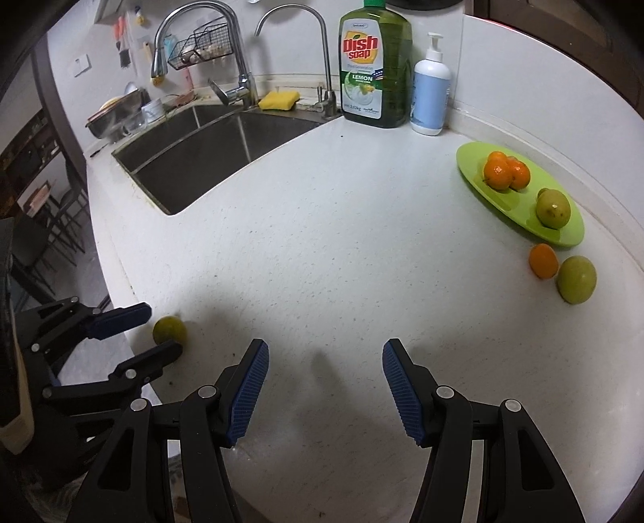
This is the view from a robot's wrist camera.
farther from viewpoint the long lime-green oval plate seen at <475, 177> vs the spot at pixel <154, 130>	The spot at pixel <154, 130>
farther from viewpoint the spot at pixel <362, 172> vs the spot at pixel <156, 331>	The spot at pixel <362, 172>
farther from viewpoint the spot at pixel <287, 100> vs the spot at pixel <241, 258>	The spot at pixel <287, 100>
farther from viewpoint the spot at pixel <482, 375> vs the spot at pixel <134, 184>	The spot at pixel <134, 184>
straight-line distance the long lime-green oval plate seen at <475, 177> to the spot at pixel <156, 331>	36.8 centimetres
